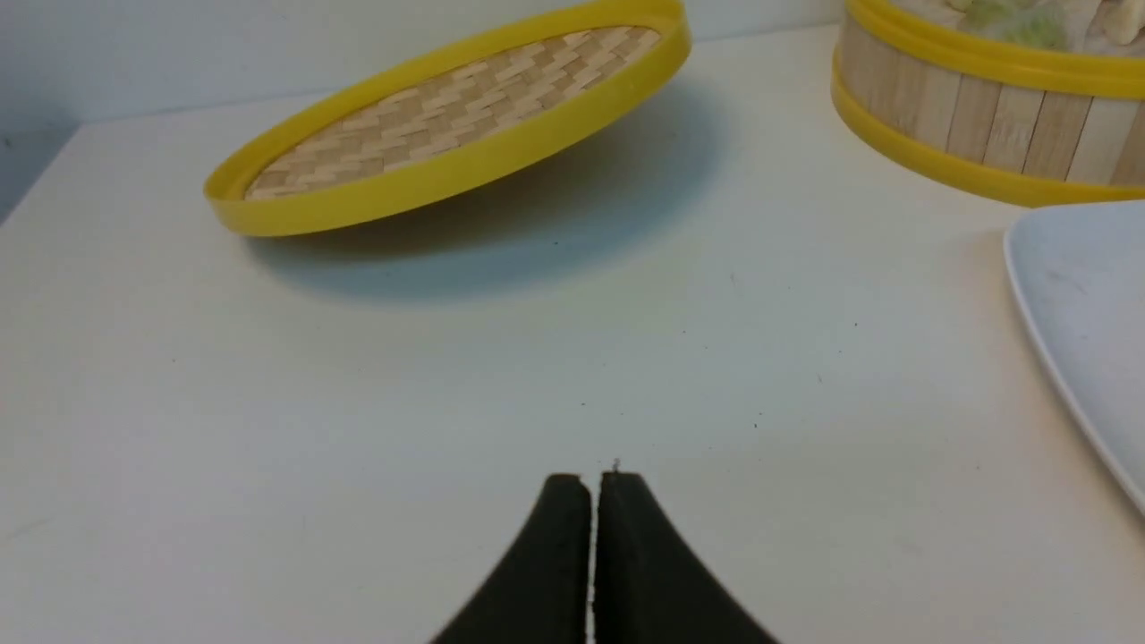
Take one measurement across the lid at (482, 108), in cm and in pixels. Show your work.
True span ≈ 23.1 cm
Edge pixels: (216, 212), (686, 29)
Span in pixels = √((686 − 216)² + (212 − 29)²) = 504 px
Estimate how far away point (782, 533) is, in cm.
26.6
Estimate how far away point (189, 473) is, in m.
0.310
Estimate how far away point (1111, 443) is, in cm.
27.2
